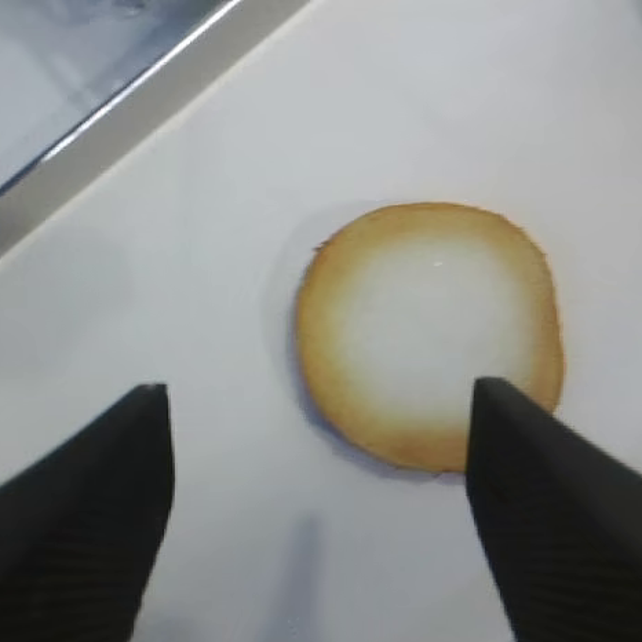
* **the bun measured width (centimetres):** 9.2
